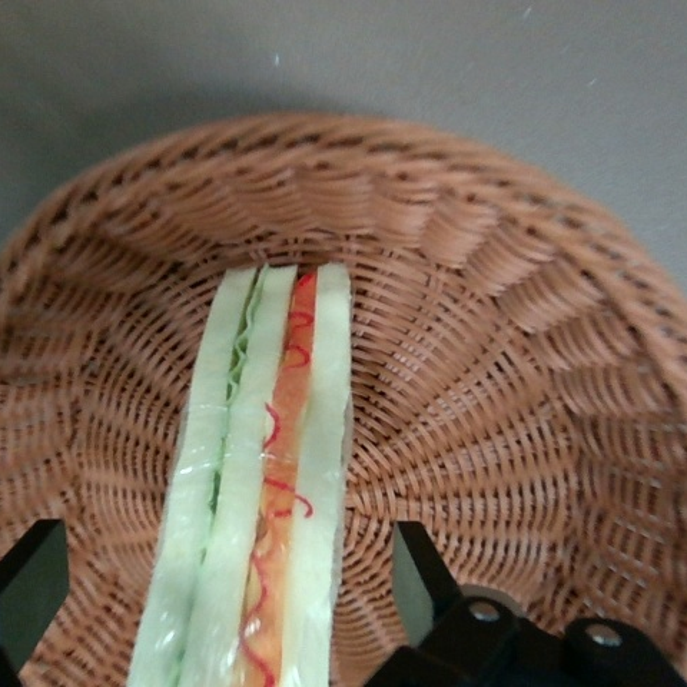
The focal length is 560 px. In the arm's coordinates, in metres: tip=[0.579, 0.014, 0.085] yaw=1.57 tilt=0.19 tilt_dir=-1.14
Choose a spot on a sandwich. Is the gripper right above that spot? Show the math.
Sandwich: pixel (259, 487)
Where the gripper would land: (234, 528)
Error right in the picture ≈ 0.007 m
Error up in the picture ≈ 0.015 m
Picture right, in the arm's axes = (cos(yaw), sin(yaw)) = (cos(1.57), sin(1.57)) = (0.001, 1.000)
Picture up, in the arm's axes = (-sin(yaw), cos(yaw)) = (-1.000, 0.001)
Move = error right × picture right + error up × picture up = 0.007 × (0.001, 1.000) + 0.015 × (-1.000, 0.001) = (-0.015, 0.007) m
Goal = tip + move = (0.579, 0.014) + (-0.015, 0.007) = (0.564, 0.021) m
Distance to move = √((-0.015)² + 0.007²) = 0.017 m
Lined up (within 0.02 m)? 0.017 < 0.02, so yes
